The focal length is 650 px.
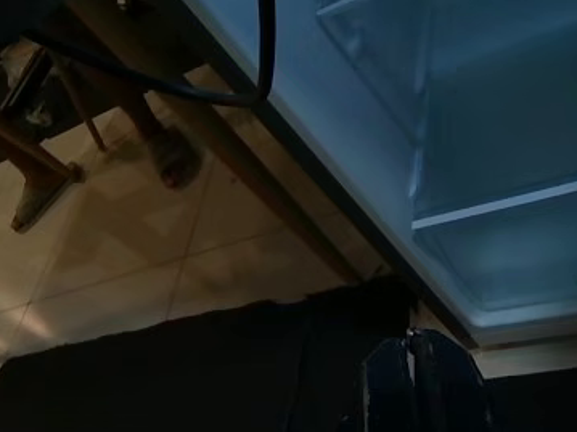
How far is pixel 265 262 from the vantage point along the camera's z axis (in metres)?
1.100

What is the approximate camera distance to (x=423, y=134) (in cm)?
66.5

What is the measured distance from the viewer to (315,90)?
0.539 meters

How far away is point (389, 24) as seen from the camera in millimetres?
656

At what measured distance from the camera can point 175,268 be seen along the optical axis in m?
1.254

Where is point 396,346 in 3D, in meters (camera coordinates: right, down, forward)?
(0.015, 0.018, 0.089)

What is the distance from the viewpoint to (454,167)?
63.9cm

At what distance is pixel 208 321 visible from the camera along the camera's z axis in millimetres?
1098

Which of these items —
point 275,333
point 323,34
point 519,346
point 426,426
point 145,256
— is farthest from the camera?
point 145,256

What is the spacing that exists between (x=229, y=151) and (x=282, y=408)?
1.184ft

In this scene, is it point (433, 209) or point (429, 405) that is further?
point (433, 209)

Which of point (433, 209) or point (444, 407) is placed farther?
point (433, 209)

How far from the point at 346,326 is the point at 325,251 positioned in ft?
0.368

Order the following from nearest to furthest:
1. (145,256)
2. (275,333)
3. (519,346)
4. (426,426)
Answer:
(426,426)
(519,346)
(275,333)
(145,256)

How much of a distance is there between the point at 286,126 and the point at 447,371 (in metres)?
0.449

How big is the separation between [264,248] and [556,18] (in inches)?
24.90

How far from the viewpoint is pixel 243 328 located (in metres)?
1.037

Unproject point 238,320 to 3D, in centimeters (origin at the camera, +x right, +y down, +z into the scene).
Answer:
(-8.0, 17.0, 105.3)

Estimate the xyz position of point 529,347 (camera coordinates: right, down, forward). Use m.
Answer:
(0.280, 0.153, 0.718)

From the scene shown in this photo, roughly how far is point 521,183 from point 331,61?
8.19 inches

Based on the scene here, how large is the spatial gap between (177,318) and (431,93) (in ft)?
2.160

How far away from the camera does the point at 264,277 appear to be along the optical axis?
3.545ft

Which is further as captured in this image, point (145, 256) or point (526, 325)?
point (145, 256)
